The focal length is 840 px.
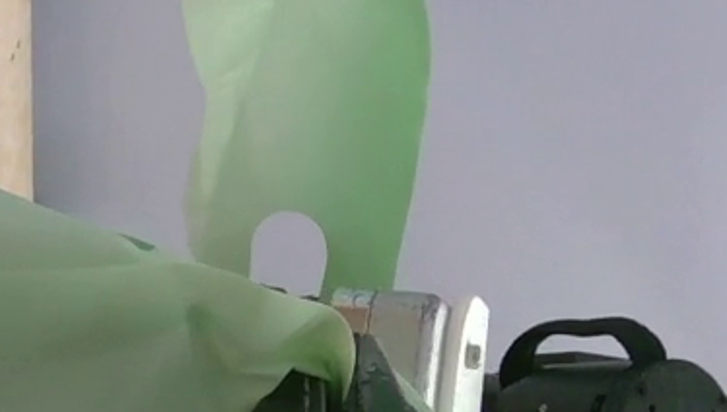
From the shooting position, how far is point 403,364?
175mm

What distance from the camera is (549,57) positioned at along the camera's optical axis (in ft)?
2.85

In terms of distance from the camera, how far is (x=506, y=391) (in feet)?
0.86

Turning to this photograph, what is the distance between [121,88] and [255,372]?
2.552 feet

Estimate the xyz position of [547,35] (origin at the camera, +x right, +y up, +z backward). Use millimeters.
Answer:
(185, 171, -863)

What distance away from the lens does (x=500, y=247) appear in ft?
3.06

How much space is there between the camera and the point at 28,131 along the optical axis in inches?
31.50

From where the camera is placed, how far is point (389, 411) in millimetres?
102

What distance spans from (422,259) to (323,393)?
827mm

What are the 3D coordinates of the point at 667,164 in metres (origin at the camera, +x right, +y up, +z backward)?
(0.324, 0.044, -0.907)

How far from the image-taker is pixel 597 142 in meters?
0.90

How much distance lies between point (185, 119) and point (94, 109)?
95 millimetres

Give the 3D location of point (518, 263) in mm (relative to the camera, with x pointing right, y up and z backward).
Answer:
(171, -65, -938)

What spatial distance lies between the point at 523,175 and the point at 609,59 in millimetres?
147

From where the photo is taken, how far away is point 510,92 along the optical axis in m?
0.88

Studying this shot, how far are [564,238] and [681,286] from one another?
15.0 cm

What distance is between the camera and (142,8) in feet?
2.76

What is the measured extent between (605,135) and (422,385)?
770 mm
